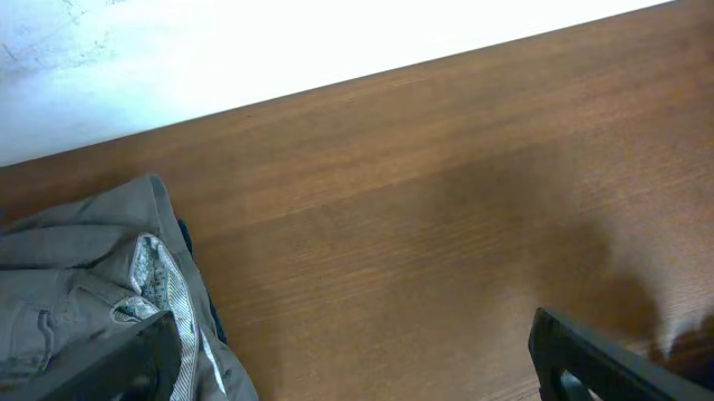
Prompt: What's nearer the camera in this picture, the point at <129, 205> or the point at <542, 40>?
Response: point at <129, 205>

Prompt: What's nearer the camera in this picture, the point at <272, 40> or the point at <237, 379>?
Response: point at <237, 379>

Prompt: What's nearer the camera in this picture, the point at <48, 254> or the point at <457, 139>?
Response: point at <48, 254>

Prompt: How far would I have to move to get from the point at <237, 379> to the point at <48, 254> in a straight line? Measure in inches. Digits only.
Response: 7.6

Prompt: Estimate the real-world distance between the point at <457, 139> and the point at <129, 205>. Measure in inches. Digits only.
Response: 14.0

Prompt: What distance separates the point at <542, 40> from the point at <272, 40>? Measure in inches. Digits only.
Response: 14.1

